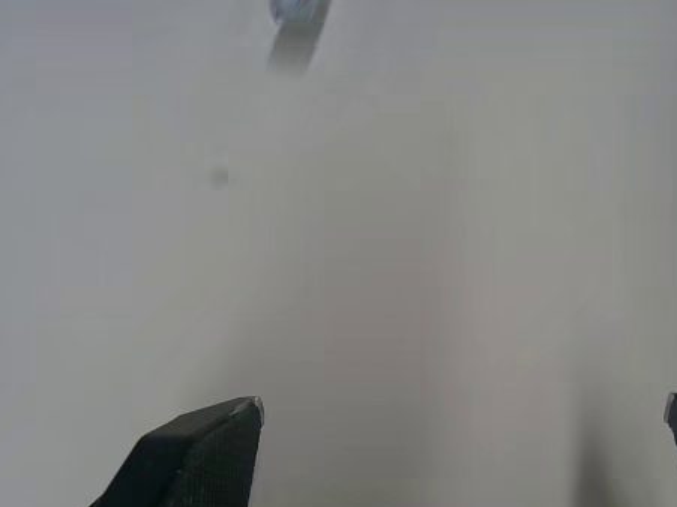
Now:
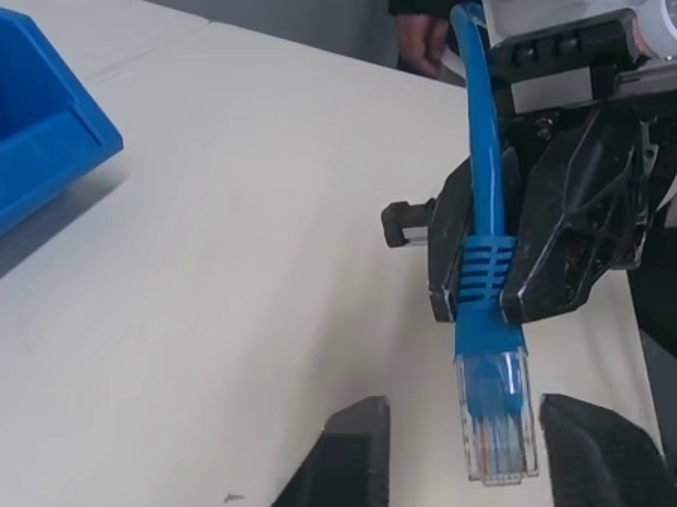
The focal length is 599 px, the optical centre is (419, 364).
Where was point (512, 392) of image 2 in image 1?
moved
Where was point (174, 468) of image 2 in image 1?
[159, 153]
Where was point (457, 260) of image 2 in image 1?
moved
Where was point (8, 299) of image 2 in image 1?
out of view
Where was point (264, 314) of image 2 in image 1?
out of view
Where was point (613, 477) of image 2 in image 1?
on the gripper
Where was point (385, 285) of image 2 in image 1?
out of view
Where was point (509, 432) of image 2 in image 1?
moved
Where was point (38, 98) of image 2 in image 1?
out of view
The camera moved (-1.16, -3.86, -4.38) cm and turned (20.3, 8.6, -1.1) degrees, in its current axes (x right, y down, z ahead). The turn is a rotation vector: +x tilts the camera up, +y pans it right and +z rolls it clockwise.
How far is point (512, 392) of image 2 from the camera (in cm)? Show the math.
In image 1: it moved, so can't triangulate
Depth by eye ≈ 10.7 cm
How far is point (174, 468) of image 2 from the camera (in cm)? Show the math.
In image 1: (159, 153)
Lens distortion: small
Without the rotation = (159, 153) rotated by (-20.3, -8.6, 1.1) degrees = (66, 361)
Parallax in x = 66 - 174 = -108 px
Pixels from centre = 66 - 419 = -353 px
Depth = (focal length * move right - pixels from centre * move ahead) / parallax = (599 * (-1.16) - (-353) * (-4.38)) / (-108) = (-694.84 - 1546.14) / (-108) = -2240.98 / (-108) = 20.7 cm
